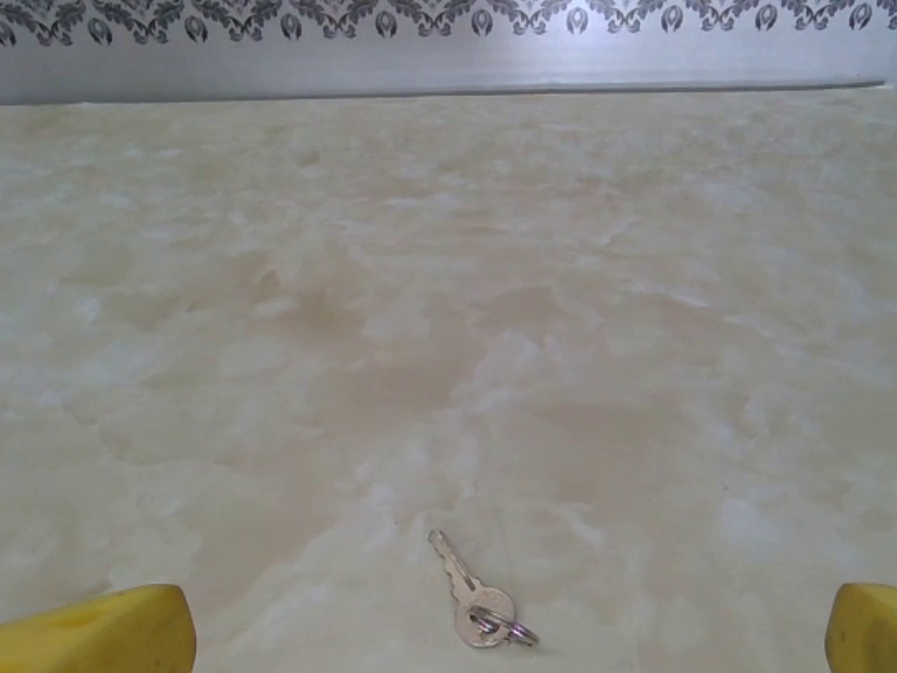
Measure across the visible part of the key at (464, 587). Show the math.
Actual size ≈ 3.9 cm
Opposite edges: (430, 536), (502, 643)
Size in the image = √((502 - 430)² + (643 - 536)²) = 129 px
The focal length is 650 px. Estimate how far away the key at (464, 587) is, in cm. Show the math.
Distance = focal length × actual size / size in the image = 650 × 3.9 / 129 = 19.7 cm
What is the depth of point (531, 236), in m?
0.31
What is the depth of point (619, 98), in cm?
42.0
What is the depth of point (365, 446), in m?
0.22
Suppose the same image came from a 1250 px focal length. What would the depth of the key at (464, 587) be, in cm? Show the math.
Distance = focal length × actual size / size in the image = 1250 × 3.9 / 129 = 37.8 cm
